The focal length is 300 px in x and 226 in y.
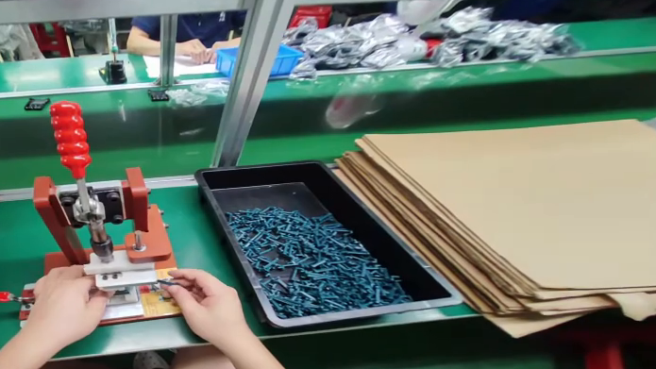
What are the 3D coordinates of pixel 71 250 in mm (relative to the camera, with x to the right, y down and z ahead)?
(-265, 87, 260)

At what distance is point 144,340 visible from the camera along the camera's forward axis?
30.1 centimetres

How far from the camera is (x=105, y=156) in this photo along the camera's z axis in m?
1.299

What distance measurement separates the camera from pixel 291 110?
5.576ft

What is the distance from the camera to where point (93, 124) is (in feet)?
3.810

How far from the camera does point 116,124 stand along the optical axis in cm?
116.0

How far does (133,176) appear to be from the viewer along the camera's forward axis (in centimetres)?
26.3

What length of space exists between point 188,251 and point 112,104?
96.6 cm

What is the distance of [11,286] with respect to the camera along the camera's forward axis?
27.1 cm

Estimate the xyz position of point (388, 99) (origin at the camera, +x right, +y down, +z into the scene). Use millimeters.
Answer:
(200, -453, 1749)

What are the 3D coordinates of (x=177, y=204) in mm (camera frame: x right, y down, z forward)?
(-235, 31, 521)

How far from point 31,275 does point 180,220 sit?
297 mm

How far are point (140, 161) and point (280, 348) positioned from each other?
159.7 cm

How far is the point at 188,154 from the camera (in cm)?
116.3

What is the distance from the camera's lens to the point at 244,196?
608 millimetres

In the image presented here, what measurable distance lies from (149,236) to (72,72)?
4.083 meters
